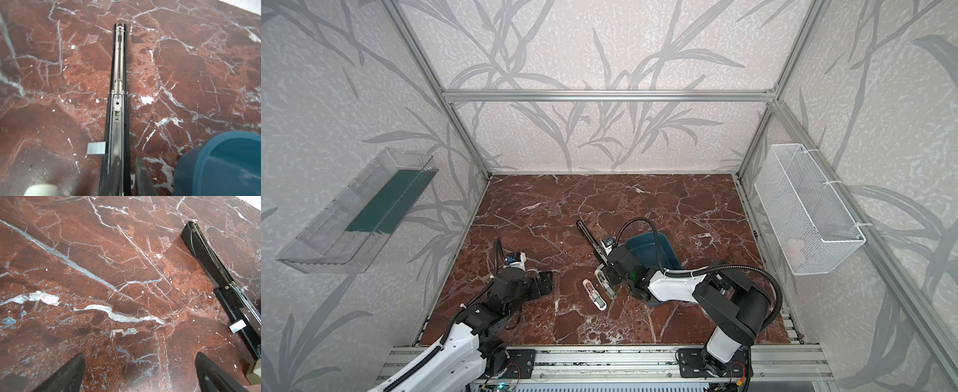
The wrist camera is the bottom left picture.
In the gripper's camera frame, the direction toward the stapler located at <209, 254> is up.
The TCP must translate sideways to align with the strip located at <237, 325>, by 0.180m to the right.
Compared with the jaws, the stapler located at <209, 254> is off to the right.
